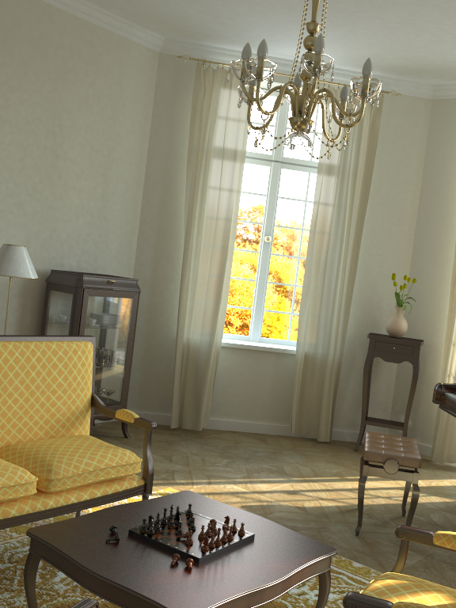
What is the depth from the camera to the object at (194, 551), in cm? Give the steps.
Edges: (129, 530), (254, 536)
Real size across the line of sight ≈ 50.5 cm
Size in pixels = √((254 − 129)² + (536 − 530)²) = 125 px
Focal length ≈ 700 px
Depth = focal length × real size ÷ size in pixels = 700 × 50.5 ÷ 125 = 282.8 cm
